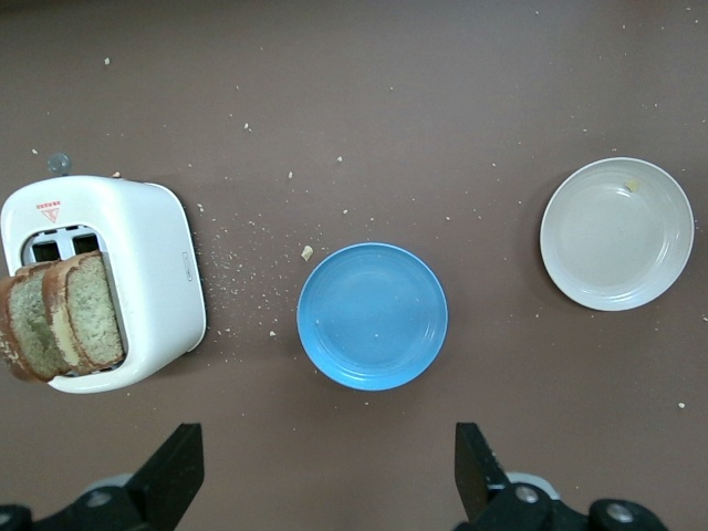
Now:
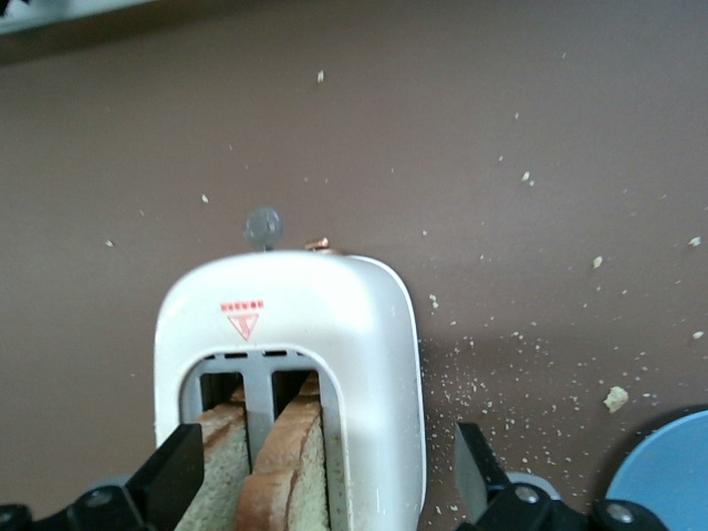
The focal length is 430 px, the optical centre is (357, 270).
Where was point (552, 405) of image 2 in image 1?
[275, 261]
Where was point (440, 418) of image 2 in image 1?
[213, 278]
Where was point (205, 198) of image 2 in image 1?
[34, 151]
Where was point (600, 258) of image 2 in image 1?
[291, 172]
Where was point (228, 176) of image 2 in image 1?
[50, 134]
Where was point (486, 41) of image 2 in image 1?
[214, 38]
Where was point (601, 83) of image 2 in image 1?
[284, 66]
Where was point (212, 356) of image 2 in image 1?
[37, 234]
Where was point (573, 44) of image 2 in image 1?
[266, 41]
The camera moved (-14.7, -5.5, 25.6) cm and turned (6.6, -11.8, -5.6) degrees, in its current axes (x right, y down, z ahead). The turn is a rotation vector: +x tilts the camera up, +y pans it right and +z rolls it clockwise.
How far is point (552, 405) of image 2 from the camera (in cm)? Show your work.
In image 1: (275, 261)
Lens distortion: small
Corrected for the turn = (275, 261) rotated by (-6.6, 11.8, 5.6) degrees = (363, 307)
Shift in x = 363 - 552 = -189 px
Pixels from centre = 363 - 357 = 6 px
Depth = (focal length * move right - pixels from centre * move ahead) / shift = (430 * (-14.7) - 6 * 25.6) / (-189) = (-6321 - 153.6) / (-189) = -6474.6 / (-189) = 34.3 cm
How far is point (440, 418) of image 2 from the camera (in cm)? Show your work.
In image 1: (213, 278)
Lens distortion: small
Corrected for the turn = (213, 278) rotated by (-6.6, 11.8, 5.6) degrees = (303, 317)
Shift in x = 303 - 440 = -137 px
Pixels from centre = 303 - 357 = -54 px
Depth = (focal length * move right - pixels from centre * move ahead) / shift = (430 * (-14.7) - (-54) * 25.6) / (-137) = (-6321 - (-1382.4)) / (-137) = -4938.6 / (-137) = 36.0 cm
